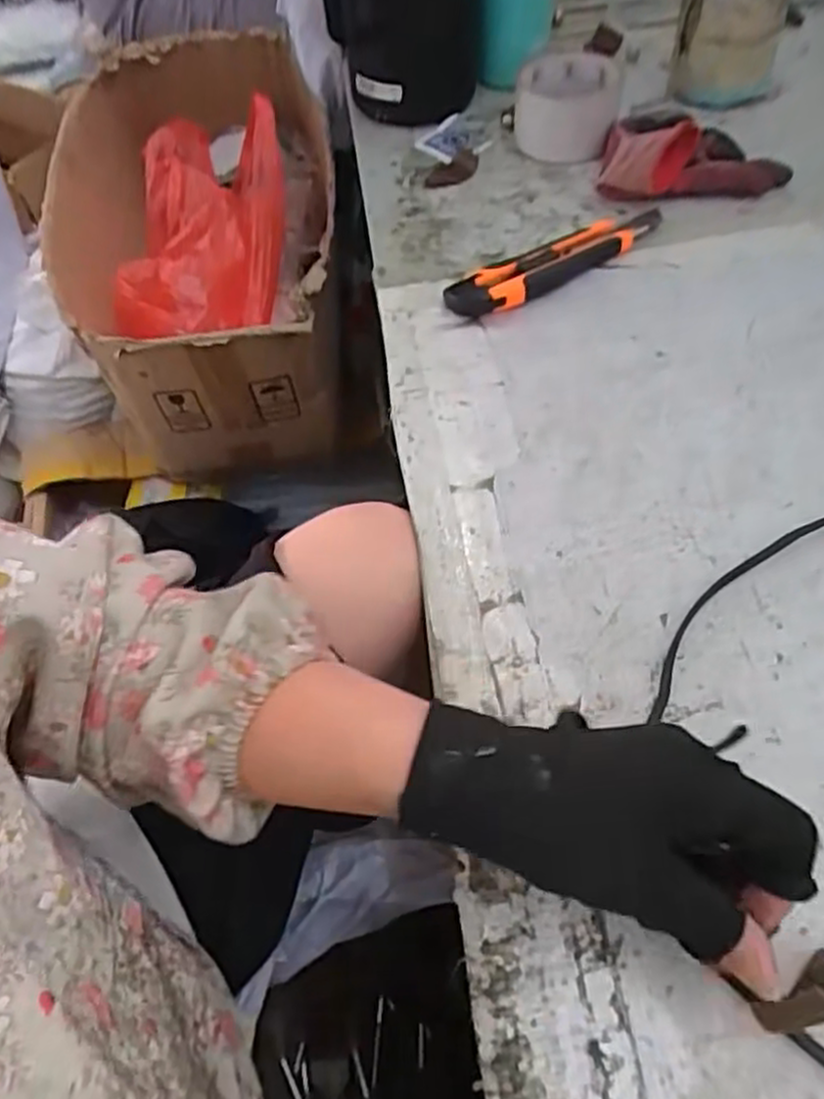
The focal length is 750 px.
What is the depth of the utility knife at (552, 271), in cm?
52.4
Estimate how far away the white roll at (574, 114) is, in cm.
60.0
